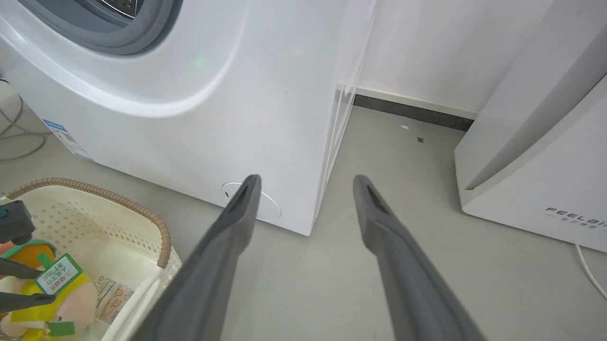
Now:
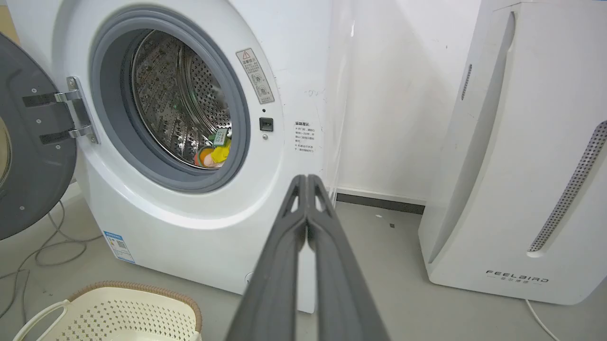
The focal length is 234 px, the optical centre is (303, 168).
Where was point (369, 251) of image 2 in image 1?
[388, 168]
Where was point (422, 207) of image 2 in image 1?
[466, 121]
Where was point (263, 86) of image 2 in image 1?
out of view
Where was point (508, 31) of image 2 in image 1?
out of view
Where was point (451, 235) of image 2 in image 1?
[520, 157]
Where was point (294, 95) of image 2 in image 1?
out of view
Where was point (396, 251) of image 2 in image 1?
[421, 170]
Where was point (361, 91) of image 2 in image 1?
out of view
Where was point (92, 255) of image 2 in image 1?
[51, 149]
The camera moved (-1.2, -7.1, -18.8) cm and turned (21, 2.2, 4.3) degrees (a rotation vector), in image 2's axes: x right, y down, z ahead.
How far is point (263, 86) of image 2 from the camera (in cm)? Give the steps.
Same point in image 1: out of view, so can't triangulate
Estimated depth: about 35.2 cm
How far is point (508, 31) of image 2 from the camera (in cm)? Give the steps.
Same point in image 1: out of view, so can't triangulate
Estimated depth: about 37.9 cm
